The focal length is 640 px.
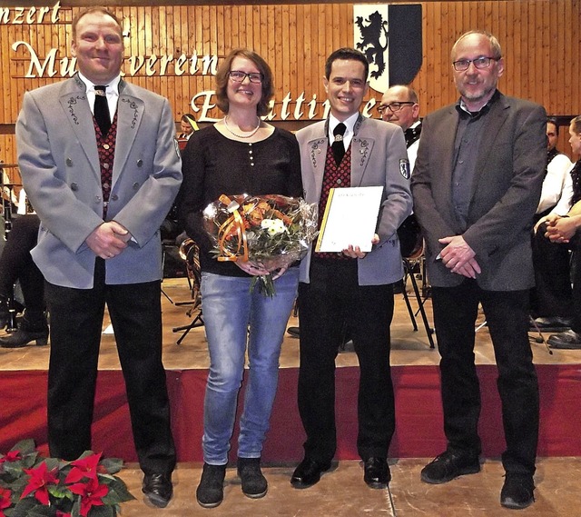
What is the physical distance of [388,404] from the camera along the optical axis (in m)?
2.67

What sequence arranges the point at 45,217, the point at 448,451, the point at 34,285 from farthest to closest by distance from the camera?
the point at 34,285 → the point at 448,451 → the point at 45,217

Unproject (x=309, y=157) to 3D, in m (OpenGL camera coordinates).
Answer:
(0.08, 0.41, -2.61)

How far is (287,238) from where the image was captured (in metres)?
2.30

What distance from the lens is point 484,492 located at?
2582mm

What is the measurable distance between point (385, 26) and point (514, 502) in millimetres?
9176

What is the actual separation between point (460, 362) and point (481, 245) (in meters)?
0.54

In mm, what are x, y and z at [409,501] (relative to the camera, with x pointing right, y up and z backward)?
(466, -947, -2516)

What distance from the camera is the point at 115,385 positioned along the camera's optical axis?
120 inches

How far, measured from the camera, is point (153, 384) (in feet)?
8.25

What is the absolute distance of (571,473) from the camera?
277cm

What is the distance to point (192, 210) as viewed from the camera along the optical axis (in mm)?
2447

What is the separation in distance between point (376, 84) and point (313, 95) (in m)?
1.03

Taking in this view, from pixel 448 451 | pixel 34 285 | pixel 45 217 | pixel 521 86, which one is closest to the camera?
pixel 45 217

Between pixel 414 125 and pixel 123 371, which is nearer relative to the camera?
pixel 123 371

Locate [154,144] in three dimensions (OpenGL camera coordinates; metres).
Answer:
(-0.51, 0.43, -2.44)

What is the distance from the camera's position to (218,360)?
7.94ft

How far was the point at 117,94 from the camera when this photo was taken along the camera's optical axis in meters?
2.43

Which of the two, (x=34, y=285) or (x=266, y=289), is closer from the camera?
(x=266, y=289)

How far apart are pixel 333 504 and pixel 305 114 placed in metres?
8.73

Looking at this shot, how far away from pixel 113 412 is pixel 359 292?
1.34 metres

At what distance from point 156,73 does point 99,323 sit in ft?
28.6
